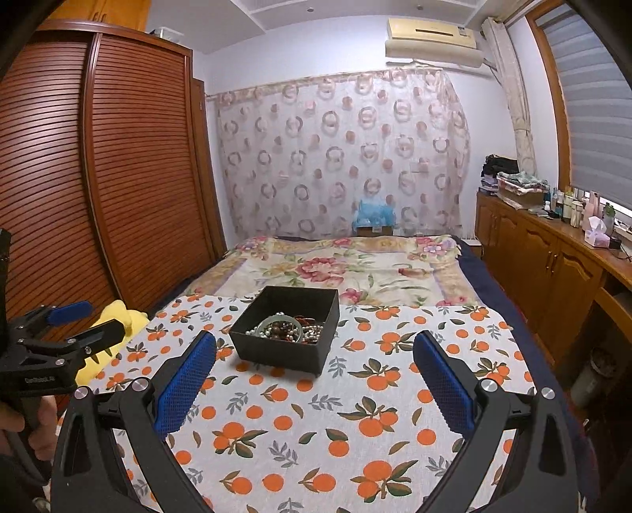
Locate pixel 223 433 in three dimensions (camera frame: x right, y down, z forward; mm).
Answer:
(-107, 196, 220)

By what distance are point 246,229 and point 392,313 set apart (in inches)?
87.57

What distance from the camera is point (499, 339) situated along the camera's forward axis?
0.935 ft

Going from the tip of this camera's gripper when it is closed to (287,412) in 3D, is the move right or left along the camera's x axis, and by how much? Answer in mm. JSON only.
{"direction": "left", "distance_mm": 33}

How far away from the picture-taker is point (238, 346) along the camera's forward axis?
1.051 feet

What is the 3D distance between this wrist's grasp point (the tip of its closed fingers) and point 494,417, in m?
0.098

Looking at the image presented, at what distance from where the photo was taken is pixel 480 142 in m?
1.585

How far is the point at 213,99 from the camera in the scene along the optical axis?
1.868 m

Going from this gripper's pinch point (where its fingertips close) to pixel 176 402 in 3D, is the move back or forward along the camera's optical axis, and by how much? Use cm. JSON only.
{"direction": "back", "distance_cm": 6.1}

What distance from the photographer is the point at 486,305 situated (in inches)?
30.27

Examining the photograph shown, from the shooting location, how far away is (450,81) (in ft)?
4.591

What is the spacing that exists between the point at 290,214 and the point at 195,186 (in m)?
1.111

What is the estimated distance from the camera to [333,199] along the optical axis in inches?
83.74

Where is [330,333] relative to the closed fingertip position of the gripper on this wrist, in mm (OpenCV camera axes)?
(21, 60, 213)

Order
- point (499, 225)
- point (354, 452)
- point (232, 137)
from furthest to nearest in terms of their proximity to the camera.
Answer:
point (232, 137) > point (499, 225) > point (354, 452)

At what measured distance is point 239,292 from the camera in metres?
1.055

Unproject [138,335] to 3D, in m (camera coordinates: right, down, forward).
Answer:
(-0.365, 0.143, 0.393)

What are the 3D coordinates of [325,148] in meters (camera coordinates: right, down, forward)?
(0.090, -1.023, 1.948)

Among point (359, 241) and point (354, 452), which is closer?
point (354, 452)

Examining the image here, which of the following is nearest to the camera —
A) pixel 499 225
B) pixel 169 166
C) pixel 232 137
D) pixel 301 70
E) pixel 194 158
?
pixel 169 166

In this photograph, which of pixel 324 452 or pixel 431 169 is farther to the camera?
pixel 431 169

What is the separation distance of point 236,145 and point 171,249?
144.3 cm

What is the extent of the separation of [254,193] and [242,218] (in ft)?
0.983

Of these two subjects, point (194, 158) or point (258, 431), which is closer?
point (258, 431)

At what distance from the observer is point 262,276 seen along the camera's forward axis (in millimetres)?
1232

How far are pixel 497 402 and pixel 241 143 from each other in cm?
244.1

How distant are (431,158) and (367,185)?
2.078ft
